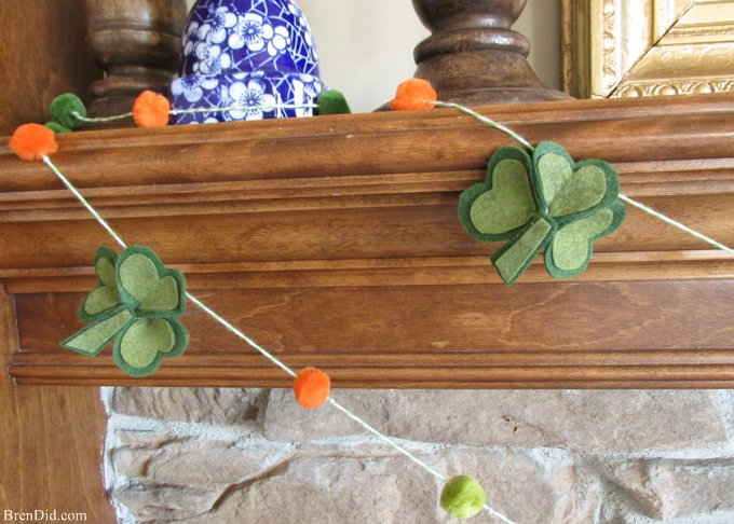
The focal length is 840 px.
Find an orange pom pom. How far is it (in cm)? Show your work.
Location: (32, 141)
Endpoints: (10, 141), (57, 145)
Size in pixels = √((57 - 10)² + (145 - 141)²) = 47 px
True size ≈ 2.7 cm
Depth = focal length × true size / size in pixels = 840 × 2.7 / 47 = 48.3 cm
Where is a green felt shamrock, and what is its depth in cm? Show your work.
Location: (543, 209)
Endpoints: (459, 216), (623, 205)
Size in pixels = √((623 - 459)² + (216 - 205)²) = 164 px
True size ≈ 8.3 cm
Depth = focal length × true size / size in pixels = 840 × 8.3 / 164 = 42.5 cm
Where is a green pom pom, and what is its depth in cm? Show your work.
Location: (463, 497)
Endpoints: (440, 497), (486, 496)
Size in pixels = √((486 - 440)² + (497 - 496)²) = 46 px
True size ≈ 2.5 cm
Depth = focal length × true size / size in pixels = 840 × 2.5 / 46 = 45.7 cm
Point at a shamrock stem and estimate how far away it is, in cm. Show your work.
Location: (522, 249)
Endpoints: (500, 276), (548, 220)
Size in pixels = √((548 - 500)² + (276 - 220)²) = 74 px
True size ≈ 3.7 cm
Depth = focal length × true size / size in pixels = 840 × 3.7 / 74 = 42.0 cm
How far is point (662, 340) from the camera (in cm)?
49.0
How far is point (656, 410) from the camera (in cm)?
54.8
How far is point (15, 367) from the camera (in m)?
0.574
